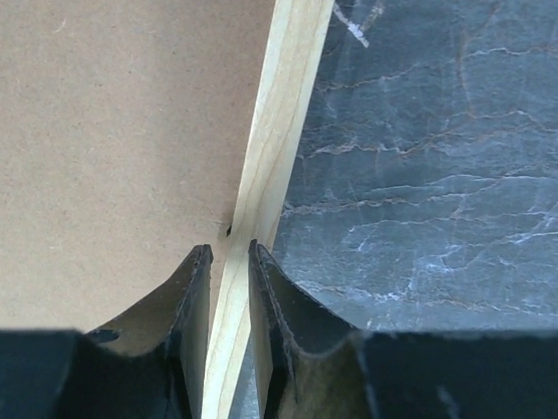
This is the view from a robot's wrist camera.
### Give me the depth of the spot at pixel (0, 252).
around 17.7 cm

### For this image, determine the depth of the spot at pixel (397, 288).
around 17.2 cm

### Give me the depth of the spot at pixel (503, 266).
around 16.3 cm

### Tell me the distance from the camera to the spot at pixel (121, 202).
around 15.8 cm

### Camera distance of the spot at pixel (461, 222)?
around 15.6 cm

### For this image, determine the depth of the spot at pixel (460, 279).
around 16.7 cm

